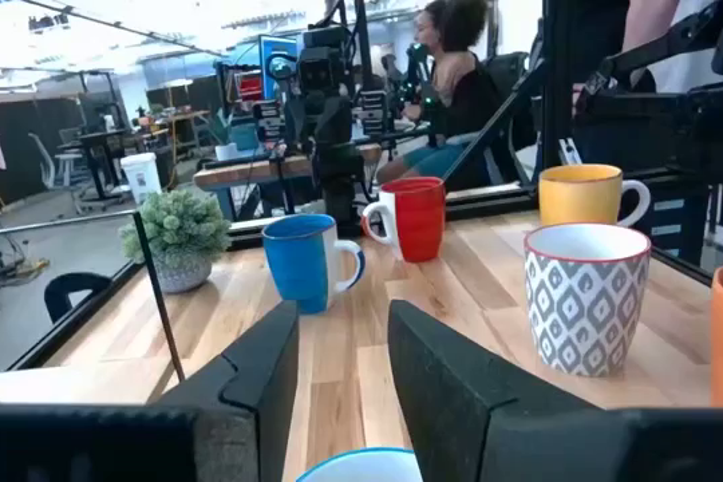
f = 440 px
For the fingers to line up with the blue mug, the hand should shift 17 mm left.
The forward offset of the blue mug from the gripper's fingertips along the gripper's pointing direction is 344 mm.
